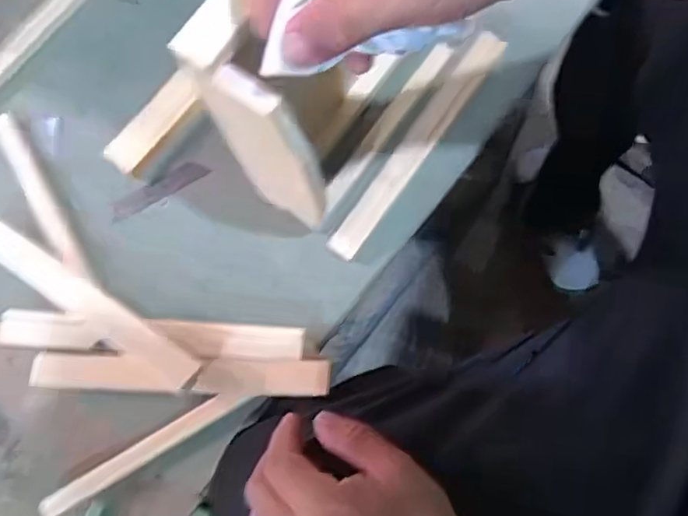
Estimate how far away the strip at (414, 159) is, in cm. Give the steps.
Opposite edges: (496, 36), (338, 255)
Actual size: about 22.0 cm
Size in pixels = sqrt((496 - 338)^2 + (255 - 36)^2) = 270 px
Focal length: about 610 px
Distance from the camera = focal length * actual size / size in pixels = 610 * 22.0 / 270 = 49.7 cm
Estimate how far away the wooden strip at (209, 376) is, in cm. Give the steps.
Opposite edges: (31, 370), (330, 378)
Actual size: about 22.2 cm
Size in pixels = sqrt((330 - 31)^2 + (378 - 370)^2) = 299 px
Distance from the camera = focal length * actual size / size in pixels = 610 * 22.2 / 299 = 45.3 cm
